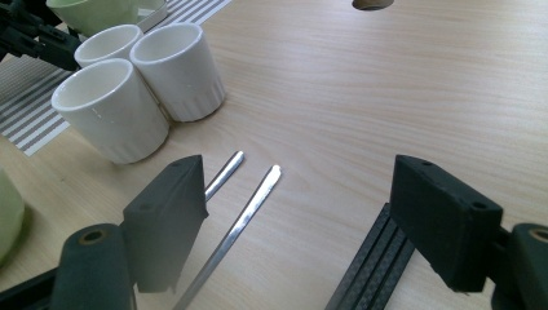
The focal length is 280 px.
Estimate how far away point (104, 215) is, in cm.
21.5
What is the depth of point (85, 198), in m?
0.230
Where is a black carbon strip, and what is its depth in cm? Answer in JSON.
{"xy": [370, 280], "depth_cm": 14.8}
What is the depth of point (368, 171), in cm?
19.3
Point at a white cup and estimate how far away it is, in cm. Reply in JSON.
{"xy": [104, 101], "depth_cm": 19.5}
